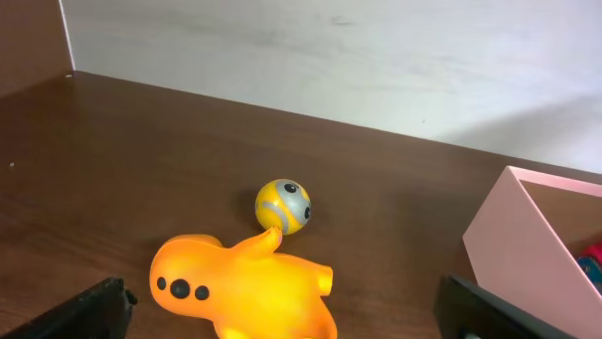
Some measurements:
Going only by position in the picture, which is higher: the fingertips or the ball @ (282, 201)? The ball @ (282, 201).
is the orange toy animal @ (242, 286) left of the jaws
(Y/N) Y.
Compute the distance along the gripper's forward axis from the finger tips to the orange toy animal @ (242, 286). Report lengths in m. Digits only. 0.090
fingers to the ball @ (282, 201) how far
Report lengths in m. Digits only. 0.212
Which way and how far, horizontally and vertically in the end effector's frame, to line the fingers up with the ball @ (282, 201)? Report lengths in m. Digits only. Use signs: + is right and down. [-0.003, 0.082]
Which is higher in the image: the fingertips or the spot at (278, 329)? The fingertips.
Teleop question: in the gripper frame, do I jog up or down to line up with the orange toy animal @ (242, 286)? down
